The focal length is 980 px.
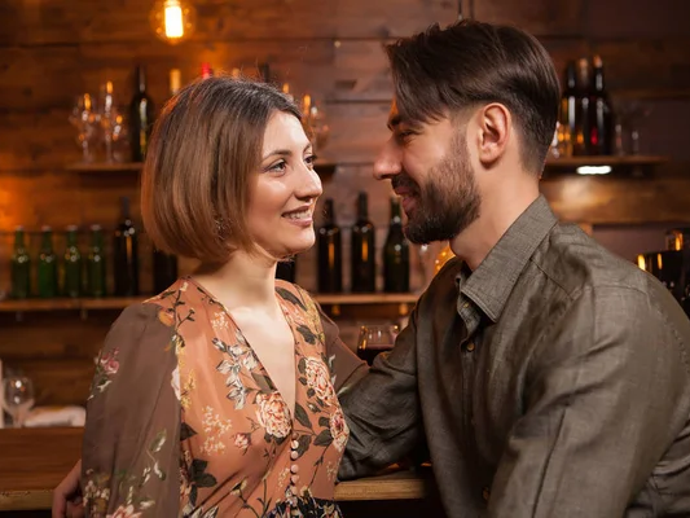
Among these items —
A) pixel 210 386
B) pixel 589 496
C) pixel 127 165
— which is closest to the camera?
pixel 589 496

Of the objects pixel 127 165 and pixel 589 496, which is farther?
pixel 127 165

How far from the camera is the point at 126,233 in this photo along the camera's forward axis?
4.12m

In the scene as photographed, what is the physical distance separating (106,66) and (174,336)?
9.58 feet

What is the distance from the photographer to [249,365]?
62.8 inches

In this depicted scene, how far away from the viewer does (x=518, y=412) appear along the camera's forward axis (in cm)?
141

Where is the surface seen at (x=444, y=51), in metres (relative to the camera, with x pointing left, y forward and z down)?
(-0.16, 1.59, -0.34)

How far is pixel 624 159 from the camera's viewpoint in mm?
4000

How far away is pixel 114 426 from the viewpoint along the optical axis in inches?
55.4

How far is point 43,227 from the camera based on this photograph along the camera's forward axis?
4189 mm

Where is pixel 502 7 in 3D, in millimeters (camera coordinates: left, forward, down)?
(-672, 4179, -1071)

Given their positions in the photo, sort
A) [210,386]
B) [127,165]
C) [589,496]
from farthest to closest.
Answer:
[127,165] → [210,386] → [589,496]

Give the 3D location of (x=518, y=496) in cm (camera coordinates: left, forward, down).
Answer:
(-22, 127, 31)

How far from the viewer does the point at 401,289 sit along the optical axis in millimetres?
4080

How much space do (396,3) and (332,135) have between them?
0.62m

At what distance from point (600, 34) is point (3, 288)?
2.78 m

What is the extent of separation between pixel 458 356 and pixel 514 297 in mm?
173

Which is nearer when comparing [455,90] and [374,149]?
[455,90]

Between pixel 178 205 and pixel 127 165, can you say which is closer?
pixel 178 205

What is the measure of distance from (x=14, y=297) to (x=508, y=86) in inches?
121

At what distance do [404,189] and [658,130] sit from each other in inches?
115

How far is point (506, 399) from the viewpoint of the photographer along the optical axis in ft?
4.74

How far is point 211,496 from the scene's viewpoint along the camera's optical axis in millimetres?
1485
